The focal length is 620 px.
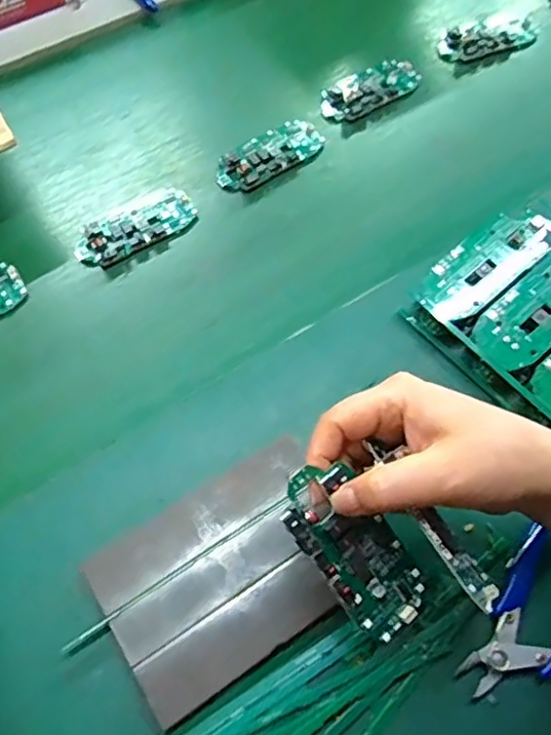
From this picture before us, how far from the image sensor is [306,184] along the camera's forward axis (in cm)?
52.3

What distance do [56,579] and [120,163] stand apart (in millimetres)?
341

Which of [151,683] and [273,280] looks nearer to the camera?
[151,683]

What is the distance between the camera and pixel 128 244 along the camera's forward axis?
1.564 ft

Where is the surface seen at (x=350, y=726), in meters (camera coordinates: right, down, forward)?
(0.039, 0.187, 0.328)

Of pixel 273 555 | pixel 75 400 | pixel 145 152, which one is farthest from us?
pixel 145 152

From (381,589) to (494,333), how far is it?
0.622 ft

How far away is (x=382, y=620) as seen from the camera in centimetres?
31.9

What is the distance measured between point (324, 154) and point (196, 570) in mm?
363

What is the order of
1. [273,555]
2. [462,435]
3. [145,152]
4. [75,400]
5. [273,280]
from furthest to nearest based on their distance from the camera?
[145,152] > [273,280] > [75,400] > [273,555] > [462,435]

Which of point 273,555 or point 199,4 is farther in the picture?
point 199,4

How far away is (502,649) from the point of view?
343 millimetres

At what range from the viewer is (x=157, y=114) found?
0.559 metres

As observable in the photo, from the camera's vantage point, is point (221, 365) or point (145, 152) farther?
point (145, 152)

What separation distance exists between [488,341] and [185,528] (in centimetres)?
22.9

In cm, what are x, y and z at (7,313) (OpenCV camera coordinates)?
(-20.0, -4.0, 45.3)

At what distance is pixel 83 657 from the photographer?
353 millimetres

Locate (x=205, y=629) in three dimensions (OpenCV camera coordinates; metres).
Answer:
(-0.038, 0.144, 0.340)

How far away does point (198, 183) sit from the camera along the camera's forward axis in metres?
0.520

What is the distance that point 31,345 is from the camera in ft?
1.466

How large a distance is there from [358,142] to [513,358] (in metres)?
0.254

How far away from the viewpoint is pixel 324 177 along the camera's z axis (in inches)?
20.80

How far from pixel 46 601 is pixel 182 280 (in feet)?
0.796
